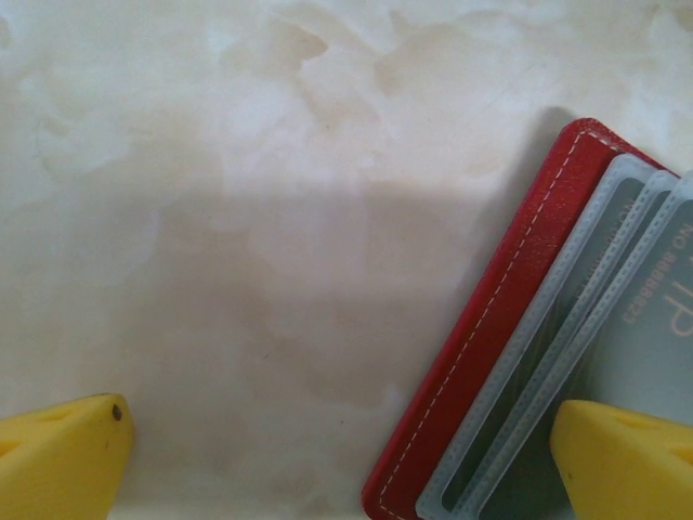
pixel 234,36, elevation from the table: 0 mm.
